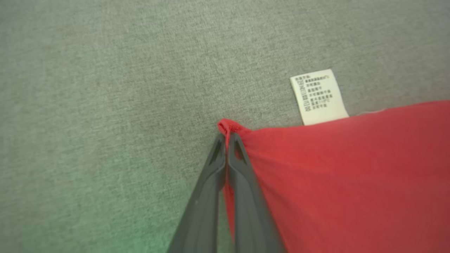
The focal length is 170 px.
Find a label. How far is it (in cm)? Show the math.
Location: (314, 85)
Opposite edges: (311, 72), (326, 121)
Size in the image = √((326 − 311)² + (121 − 72)²) = 51 px
Physical size ≈ 3.0 cm
Depth = focal length × physical size / size in the image = 170 × 3.0 / 51 = 10.0 cm
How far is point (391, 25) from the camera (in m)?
0.107
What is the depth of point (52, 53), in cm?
9.2
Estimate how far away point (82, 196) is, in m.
0.083
